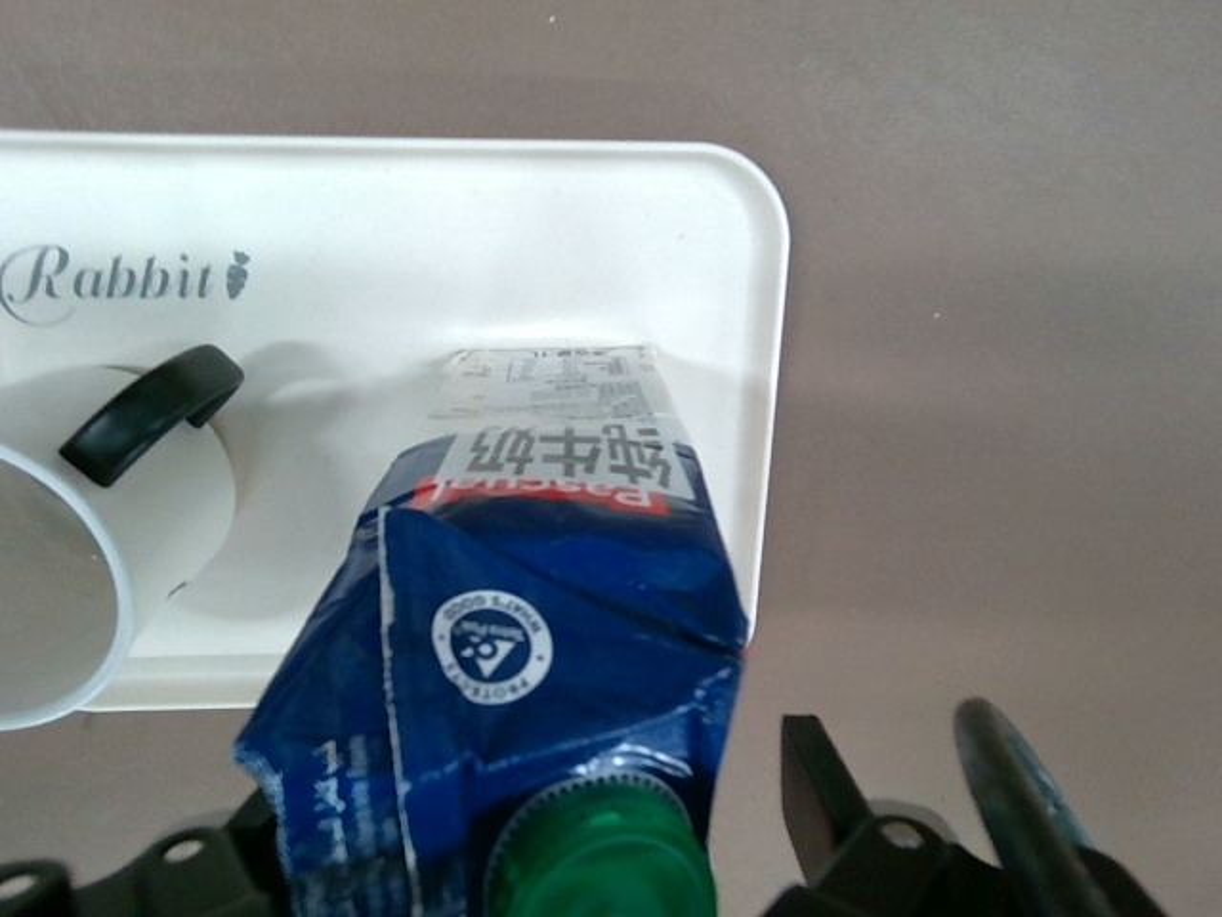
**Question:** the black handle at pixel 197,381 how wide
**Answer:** 1.6 centimeters

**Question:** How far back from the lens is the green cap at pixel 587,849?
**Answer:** 9.2 centimeters

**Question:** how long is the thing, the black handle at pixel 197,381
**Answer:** 5.4 centimeters

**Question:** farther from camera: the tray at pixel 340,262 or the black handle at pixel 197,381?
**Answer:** the tray

